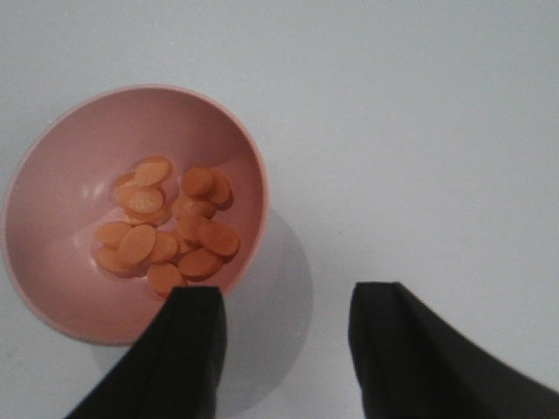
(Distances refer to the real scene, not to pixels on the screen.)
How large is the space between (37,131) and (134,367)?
0.909 feet

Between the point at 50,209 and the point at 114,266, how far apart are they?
4.8 cm

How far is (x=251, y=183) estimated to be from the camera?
245mm

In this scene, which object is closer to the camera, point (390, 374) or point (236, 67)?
point (390, 374)

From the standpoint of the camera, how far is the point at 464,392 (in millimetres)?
71

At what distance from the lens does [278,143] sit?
0.292 metres

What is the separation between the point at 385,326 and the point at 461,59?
0.266 meters

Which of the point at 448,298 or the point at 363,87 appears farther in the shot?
the point at 363,87

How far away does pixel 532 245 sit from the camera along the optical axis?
259 mm

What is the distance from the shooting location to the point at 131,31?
33.1 centimetres

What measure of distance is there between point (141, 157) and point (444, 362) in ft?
0.775

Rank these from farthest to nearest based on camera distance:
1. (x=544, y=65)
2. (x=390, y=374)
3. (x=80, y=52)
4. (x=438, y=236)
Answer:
(x=80, y=52) > (x=544, y=65) > (x=438, y=236) > (x=390, y=374)

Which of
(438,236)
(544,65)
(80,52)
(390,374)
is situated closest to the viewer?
(390,374)

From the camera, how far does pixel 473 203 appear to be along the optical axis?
0.270m

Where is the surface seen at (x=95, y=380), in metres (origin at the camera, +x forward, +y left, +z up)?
(0.250, 0.105, -0.104)

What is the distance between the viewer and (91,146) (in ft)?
0.856

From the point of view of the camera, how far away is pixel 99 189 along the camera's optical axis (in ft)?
0.885

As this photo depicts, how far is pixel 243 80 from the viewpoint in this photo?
31.0cm

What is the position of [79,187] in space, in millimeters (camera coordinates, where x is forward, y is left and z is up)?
(262, 120, 7)

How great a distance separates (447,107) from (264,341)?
0.638ft

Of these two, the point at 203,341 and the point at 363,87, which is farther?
the point at 363,87

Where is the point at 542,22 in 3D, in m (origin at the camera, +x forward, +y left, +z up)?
(0.311, -0.191, 0.128)

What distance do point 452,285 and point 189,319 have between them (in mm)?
200
